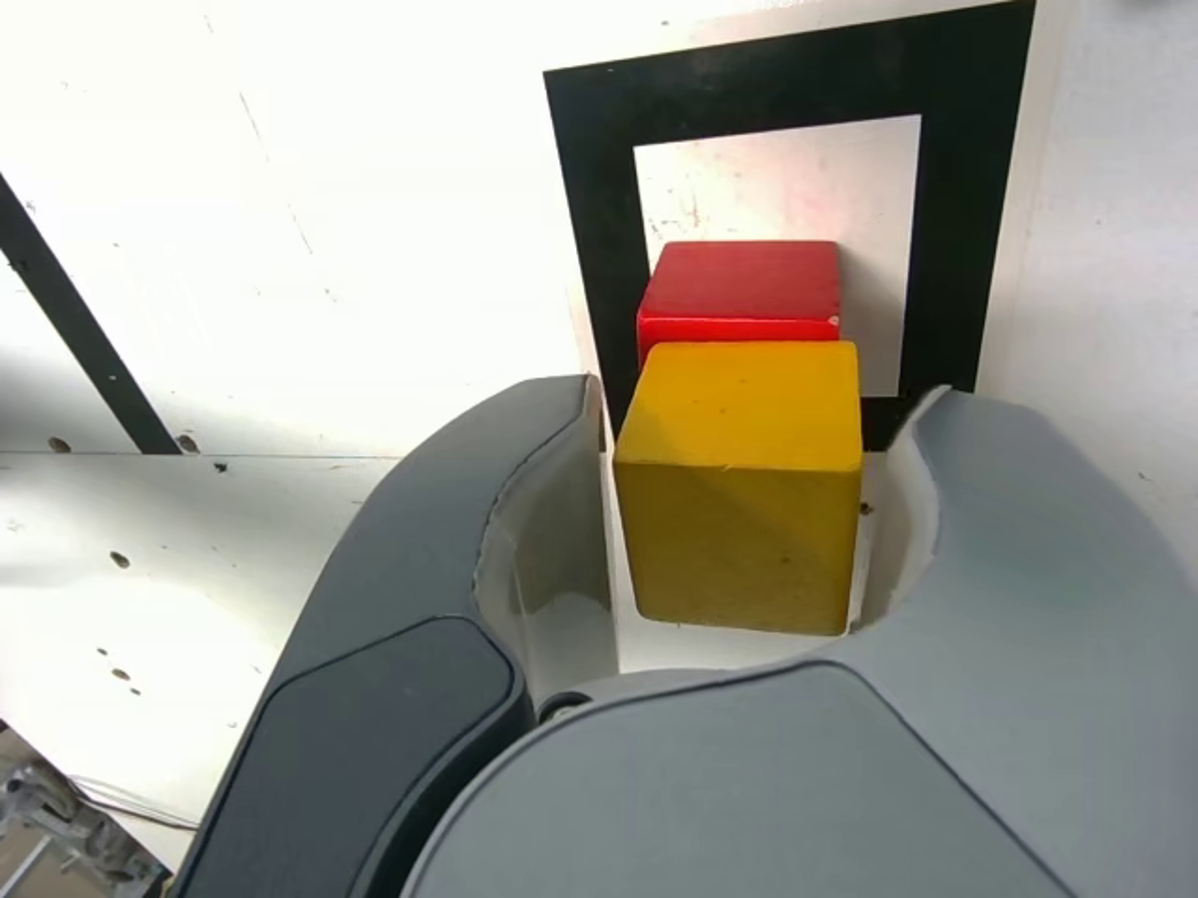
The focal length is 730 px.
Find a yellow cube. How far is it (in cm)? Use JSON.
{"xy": [738, 448], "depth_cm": 11.6}
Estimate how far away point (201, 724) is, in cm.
42.3
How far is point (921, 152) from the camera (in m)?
0.15
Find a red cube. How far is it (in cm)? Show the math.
Pixel: (717, 290)
Endpoints: (640, 305), (837, 280)
Size in the image = sqrt((837 - 640)**2 + (305 - 280)**2) = 199 px
True size ~ 4.2 cm
Distance = focal length * true size / size in the image = 730 * 4.2 / 199 = 15.4 cm
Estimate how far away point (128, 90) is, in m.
0.19
